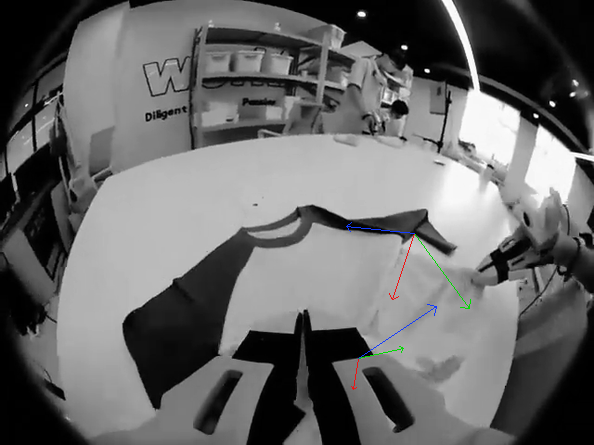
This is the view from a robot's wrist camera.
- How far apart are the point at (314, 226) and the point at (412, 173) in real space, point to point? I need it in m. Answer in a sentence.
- Taking depth into account, the point at (314, 226) and the point at (412, 173) are 0.622 m apart.
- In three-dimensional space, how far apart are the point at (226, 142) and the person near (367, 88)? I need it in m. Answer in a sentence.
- Between the point at (226, 142) and the person near (367, 88), the distance is 1.679 m.
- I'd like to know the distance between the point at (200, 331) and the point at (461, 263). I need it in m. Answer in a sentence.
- The point at (461, 263) lies at a distance from the point at (200, 331) of about 0.458 m.
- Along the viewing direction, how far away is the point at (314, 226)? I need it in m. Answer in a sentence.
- The camera sees the point at (314, 226) at a depth of 0.347 m.
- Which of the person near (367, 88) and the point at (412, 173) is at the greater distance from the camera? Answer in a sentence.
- As for the person near (367, 88) and the point at (412, 173), the farther away is the person near (367, 88).
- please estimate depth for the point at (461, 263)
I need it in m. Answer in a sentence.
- The estimated depth of the point at (461, 263) from the camera is 0.297 m.
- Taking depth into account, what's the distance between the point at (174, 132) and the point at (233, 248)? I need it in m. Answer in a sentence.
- The Euclidean distance from the point at (174, 132) to the point at (233, 248) measures 2.336 m.
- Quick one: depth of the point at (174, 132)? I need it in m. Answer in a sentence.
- The range from the camera to the point at (174, 132) is 1.792 m.
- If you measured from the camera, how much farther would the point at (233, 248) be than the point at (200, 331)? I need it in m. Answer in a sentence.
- Relative to the point at (200, 331), the point at (233, 248) is further back by 0.115 m.
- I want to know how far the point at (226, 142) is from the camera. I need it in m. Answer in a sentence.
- From the lens, the point at (226, 142) is about 2.133 m away.
